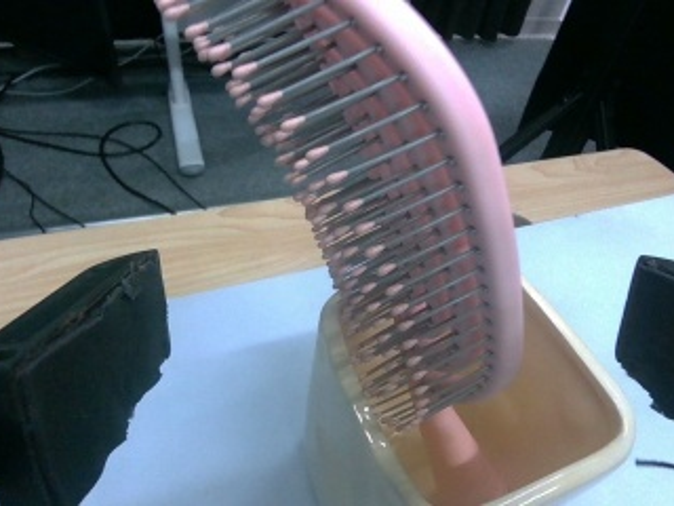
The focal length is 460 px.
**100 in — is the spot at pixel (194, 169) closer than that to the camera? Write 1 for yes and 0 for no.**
1

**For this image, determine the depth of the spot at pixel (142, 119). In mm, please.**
Roughly 1459 mm.

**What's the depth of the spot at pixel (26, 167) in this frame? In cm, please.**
Approximately 125 cm.

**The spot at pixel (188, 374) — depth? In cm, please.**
Estimated at 24 cm.

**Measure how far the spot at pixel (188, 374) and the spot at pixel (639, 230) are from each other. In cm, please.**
Best guess: 37 cm.

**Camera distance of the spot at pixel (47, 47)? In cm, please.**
Depth: 138 cm.

